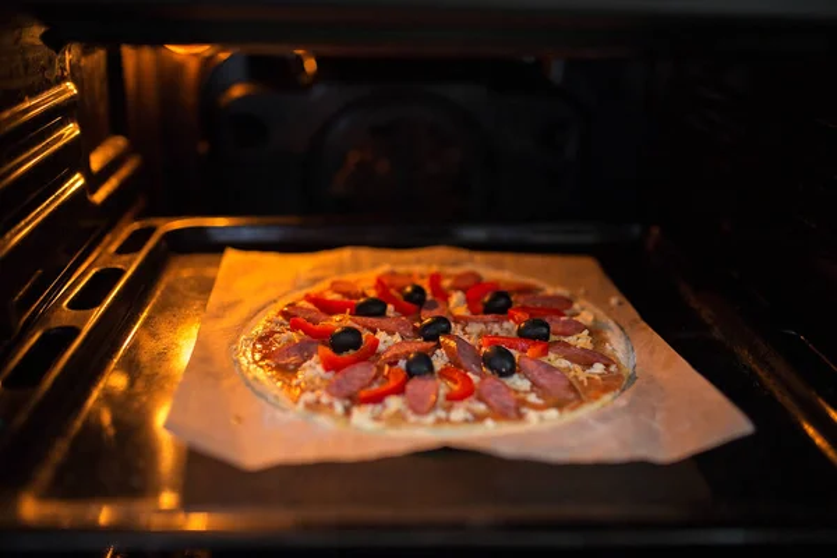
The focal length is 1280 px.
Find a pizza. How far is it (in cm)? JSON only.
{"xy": [435, 350], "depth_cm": 90.9}
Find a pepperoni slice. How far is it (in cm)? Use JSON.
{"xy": [548, 380], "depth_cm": 87.0}
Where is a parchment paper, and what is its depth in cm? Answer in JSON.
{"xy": [288, 440], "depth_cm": 79.1}
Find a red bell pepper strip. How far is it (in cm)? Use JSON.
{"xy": [518, 345], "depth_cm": 91.9}
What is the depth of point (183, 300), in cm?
97.5
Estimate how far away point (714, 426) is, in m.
0.814
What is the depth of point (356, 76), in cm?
106.3
